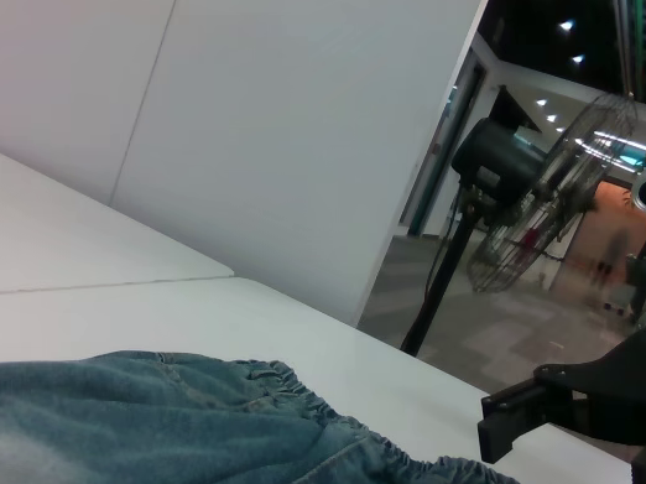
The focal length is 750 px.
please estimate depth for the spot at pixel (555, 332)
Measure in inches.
~182.6 in
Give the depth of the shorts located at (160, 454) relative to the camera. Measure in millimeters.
~377 mm
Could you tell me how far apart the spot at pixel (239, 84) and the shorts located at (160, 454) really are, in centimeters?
~67.5 cm
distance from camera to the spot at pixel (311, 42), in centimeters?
~94.3 cm
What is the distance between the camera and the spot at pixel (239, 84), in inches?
~38.4 in
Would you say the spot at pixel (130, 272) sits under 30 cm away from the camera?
no
